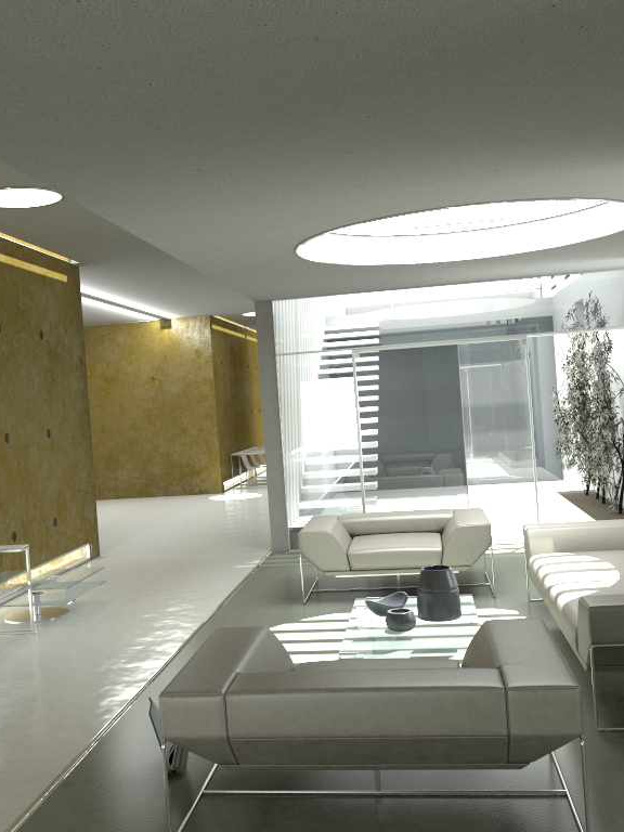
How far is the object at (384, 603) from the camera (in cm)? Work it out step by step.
Endpoints: (366, 606), (408, 597)
Actual size ≈ 26.8 cm
Size in pixels = sqrt((408 - 366)^2 + (606 - 597)^2) = 43 px
Focal length ≈ 960 px
Depth = focal length * actual size / size in pixels = 960 * 26.8 / 43 = 598.3 cm
